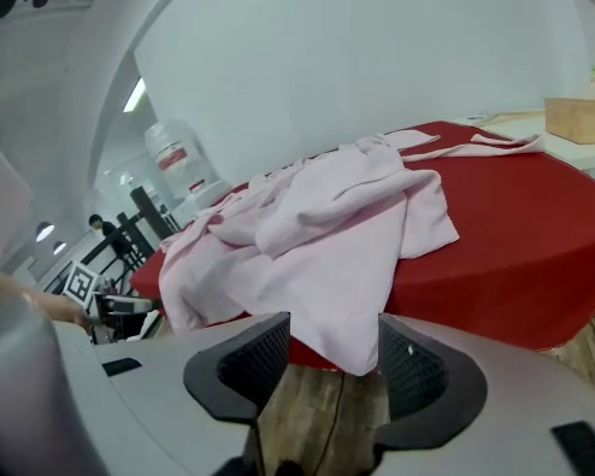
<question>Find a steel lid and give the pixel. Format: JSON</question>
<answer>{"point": null}</answer>
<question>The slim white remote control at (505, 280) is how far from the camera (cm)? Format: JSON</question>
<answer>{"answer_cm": null}</answer>
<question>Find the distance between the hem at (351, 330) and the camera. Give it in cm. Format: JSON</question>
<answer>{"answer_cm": 13.2}</answer>
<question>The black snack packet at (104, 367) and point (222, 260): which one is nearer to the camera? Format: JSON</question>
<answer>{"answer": null}</answer>
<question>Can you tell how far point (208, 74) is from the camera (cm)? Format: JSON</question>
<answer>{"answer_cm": 75.3}</answer>
